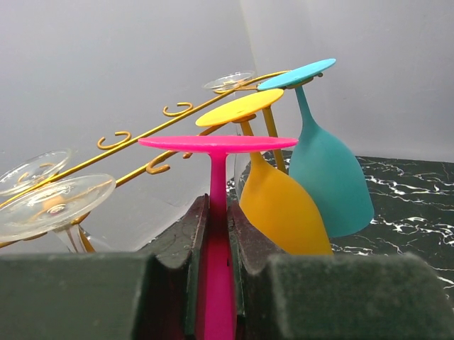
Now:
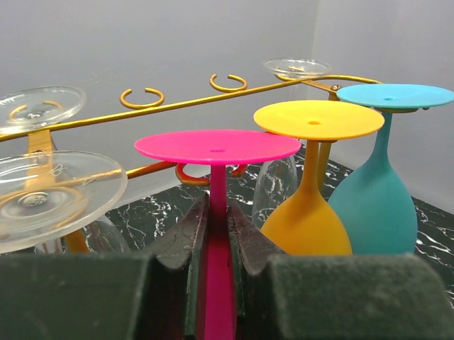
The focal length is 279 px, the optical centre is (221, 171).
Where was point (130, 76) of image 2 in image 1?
[104, 138]
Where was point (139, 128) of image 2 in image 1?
hidden
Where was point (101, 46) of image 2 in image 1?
[71, 120]
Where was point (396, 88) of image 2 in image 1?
[301, 69]
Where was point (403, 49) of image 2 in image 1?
[325, 40]
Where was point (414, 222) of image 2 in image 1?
[357, 165]
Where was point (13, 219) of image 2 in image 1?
[46, 220]
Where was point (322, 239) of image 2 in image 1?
[281, 195]
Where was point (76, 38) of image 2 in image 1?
[49, 121]
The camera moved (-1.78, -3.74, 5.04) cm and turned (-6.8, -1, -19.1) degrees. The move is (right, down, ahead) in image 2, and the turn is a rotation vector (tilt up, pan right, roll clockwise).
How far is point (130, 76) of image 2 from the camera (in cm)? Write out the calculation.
In image 1: (104, 138)
Lens distortion: small
With the camera's turn undone = (104, 138) rotated by (6.8, 1, 19.1) degrees = (129, 68)
Disparity in y = 68 − 76 = -8 px, too small to triangulate
Depth by eye ≈ 58.6 cm
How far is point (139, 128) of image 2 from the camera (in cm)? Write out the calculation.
In image 1: hidden, so can't triangulate
Depth by eye ≈ 63.9 cm
